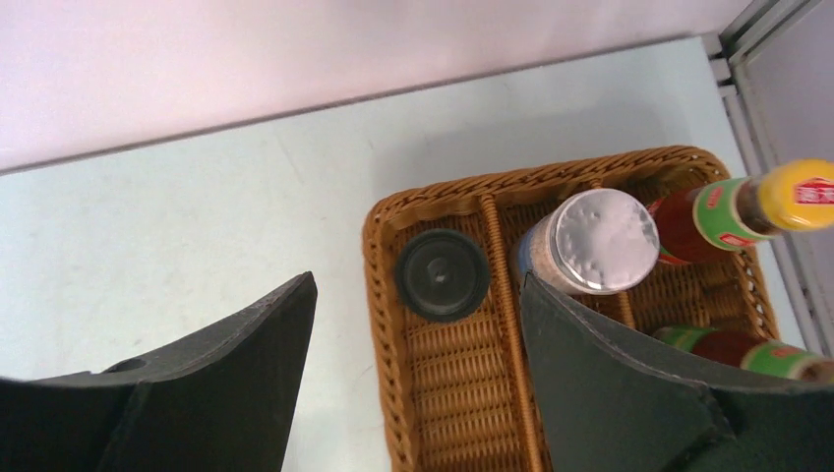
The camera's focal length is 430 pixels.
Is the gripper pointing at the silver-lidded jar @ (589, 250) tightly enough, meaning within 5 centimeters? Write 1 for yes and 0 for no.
0
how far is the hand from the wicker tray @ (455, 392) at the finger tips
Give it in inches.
The wicker tray @ (455, 392) is 9.8 inches away.
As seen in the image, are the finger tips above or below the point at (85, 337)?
In the image, the finger tips are above the point at (85, 337).
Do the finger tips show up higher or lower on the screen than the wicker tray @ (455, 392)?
The finger tips are higher in the shot.
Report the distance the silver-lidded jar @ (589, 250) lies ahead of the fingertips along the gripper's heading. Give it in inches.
Close to 2.3 inches.
